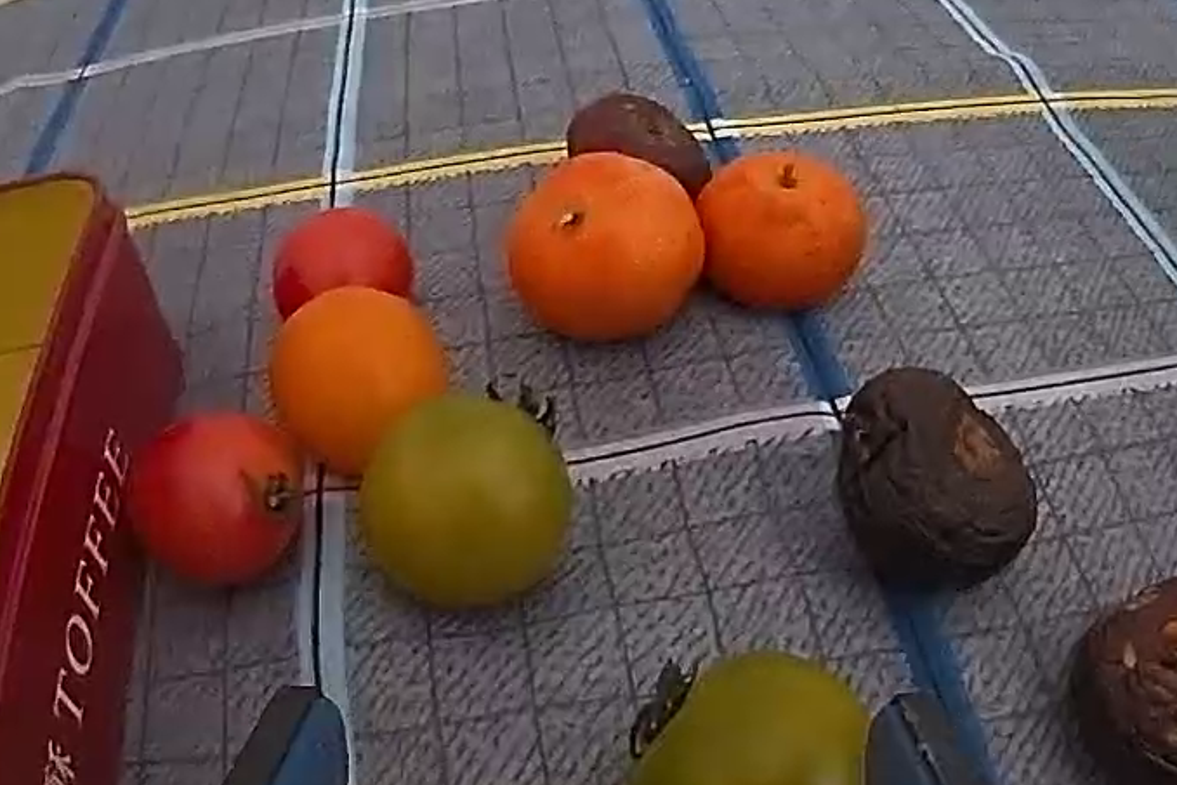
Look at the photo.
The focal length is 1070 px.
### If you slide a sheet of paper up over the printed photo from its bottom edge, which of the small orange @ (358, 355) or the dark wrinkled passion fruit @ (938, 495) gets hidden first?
the dark wrinkled passion fruit

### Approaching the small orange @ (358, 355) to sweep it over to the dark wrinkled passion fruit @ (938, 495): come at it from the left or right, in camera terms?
left

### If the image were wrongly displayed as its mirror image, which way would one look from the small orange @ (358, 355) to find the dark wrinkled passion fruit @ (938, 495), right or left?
left

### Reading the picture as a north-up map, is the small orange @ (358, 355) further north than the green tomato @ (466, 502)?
yes

